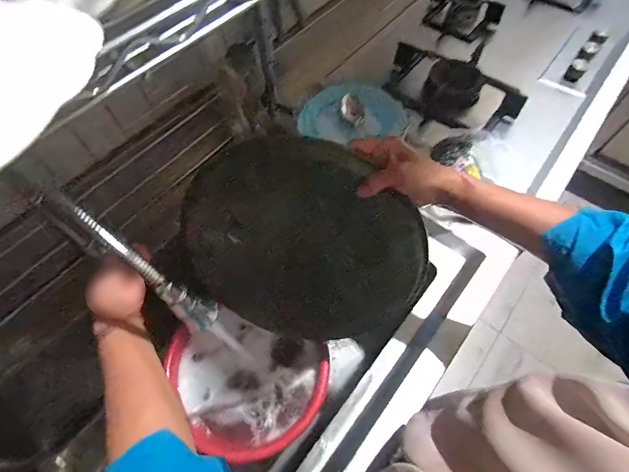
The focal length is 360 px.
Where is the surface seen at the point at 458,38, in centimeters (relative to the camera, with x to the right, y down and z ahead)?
(34.2, -46.8, 84.7)

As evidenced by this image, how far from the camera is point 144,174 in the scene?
0.566m

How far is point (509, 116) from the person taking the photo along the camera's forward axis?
2.381 feet

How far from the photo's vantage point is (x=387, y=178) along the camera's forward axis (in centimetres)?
39.0

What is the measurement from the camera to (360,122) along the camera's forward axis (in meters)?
0.700

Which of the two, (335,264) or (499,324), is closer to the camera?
(335,264)

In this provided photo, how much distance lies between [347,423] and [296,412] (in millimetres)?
154

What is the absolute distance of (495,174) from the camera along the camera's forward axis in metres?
0.721

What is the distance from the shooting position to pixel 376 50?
3.561 ft

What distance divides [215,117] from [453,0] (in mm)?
724

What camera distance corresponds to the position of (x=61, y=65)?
17.3 cm

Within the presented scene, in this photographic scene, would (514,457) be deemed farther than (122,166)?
No

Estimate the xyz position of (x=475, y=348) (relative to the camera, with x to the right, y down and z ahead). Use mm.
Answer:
(620, 433, 1376)

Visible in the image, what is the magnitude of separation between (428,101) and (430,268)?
35.9cm

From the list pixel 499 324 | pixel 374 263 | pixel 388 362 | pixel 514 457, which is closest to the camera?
pixel 514 457

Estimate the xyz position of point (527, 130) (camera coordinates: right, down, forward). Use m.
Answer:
(0.479, -0.236, 0.802)

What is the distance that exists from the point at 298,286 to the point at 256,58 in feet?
1.258

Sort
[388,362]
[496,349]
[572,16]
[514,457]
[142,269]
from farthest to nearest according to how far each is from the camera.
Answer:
1. [496,349]
2. [572,16]
3. [388,362]
4. [142,269]
5. [514,457]

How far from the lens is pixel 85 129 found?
1.638 feet

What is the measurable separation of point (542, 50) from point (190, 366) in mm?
1082

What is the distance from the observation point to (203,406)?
617mm

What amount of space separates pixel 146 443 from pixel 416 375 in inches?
14.19

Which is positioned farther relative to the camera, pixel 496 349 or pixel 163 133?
pixel 496 349
